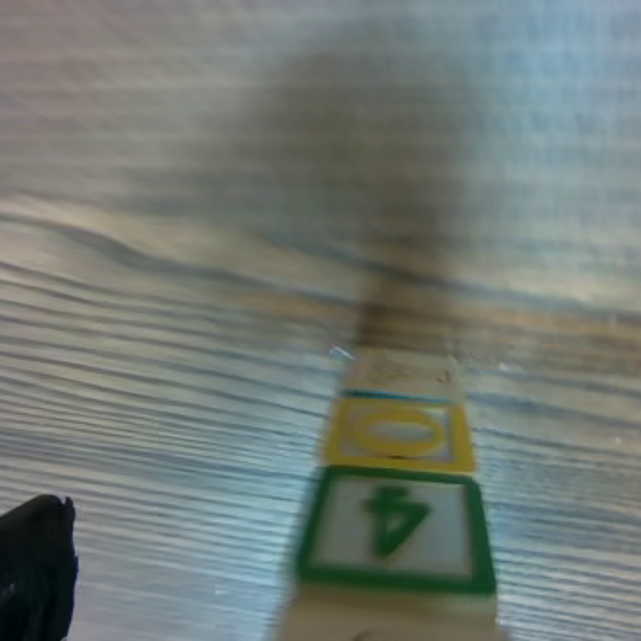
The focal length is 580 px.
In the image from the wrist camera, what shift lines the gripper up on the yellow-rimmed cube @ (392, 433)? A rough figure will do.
right by 2 millimeters / up by 1 millimeter

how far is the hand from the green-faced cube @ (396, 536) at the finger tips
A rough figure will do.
9 millimeters

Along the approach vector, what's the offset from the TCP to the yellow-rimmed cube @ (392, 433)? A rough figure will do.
25 millimeters

